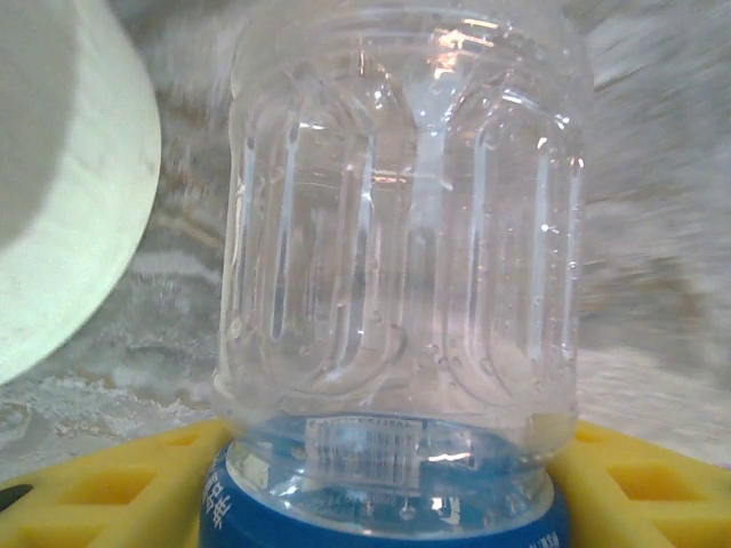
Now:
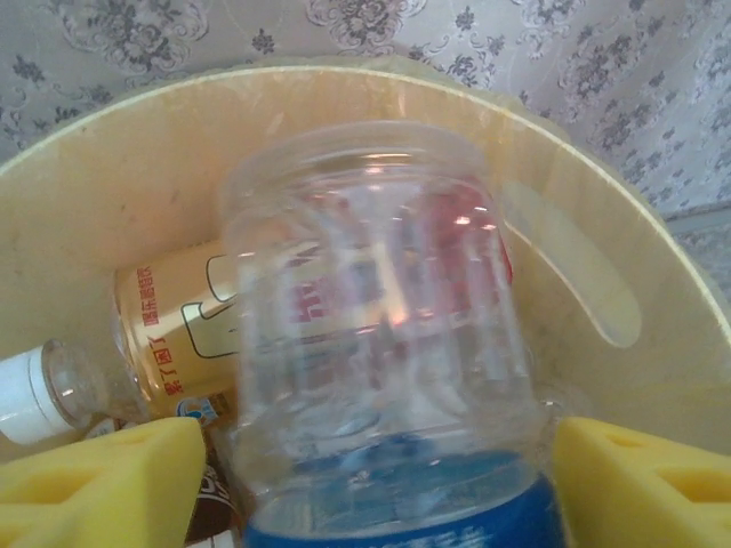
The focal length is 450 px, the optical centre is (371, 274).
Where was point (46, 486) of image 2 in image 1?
on the gripper
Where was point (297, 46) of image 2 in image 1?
out of view
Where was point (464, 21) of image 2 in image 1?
out of view
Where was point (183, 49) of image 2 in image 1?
out of view
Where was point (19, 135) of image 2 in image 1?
out of view
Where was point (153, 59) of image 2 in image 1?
out of view
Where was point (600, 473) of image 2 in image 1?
on the gripper
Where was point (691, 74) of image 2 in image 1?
out of view
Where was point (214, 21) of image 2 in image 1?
out of view
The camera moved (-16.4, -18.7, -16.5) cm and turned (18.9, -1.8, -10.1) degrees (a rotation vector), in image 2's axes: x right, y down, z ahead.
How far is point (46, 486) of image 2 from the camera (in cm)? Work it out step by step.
Match in image 1: it moves with the camera, so can't triangulate
Estimated depth ~ 7.0 cm
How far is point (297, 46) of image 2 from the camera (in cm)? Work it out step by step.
Match in image 1: out of view, so can't triangulate
Estimated depth ~ 24.5 cm
